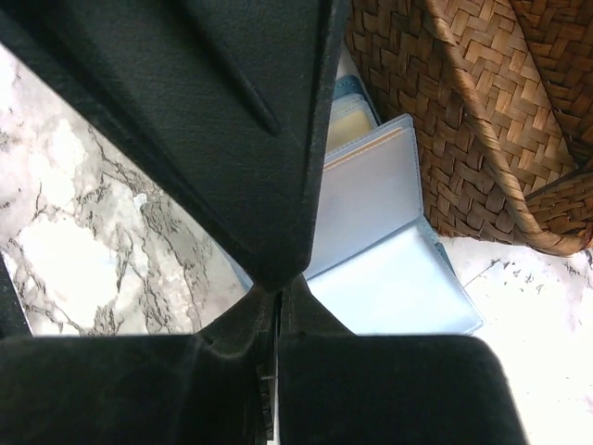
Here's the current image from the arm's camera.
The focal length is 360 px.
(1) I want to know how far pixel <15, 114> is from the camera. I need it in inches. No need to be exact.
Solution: 7 inches.
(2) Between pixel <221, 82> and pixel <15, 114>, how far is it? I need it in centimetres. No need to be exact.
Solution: 17 centimetres or so.
